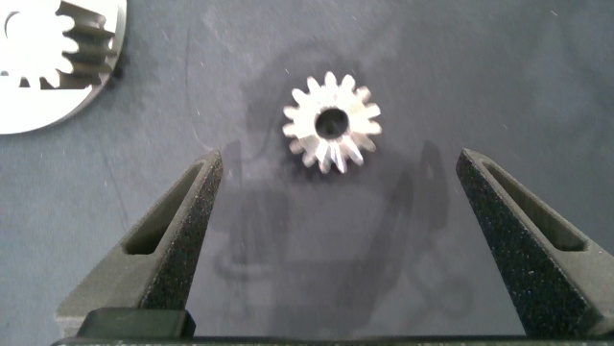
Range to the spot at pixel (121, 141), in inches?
6.4 inches
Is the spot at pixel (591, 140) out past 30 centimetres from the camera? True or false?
false
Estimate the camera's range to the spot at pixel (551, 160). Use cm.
16.3 centimetres
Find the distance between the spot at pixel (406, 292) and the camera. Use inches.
7.3 inches
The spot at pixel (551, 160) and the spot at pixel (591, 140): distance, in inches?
0.8 inches
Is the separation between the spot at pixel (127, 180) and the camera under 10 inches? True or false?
true
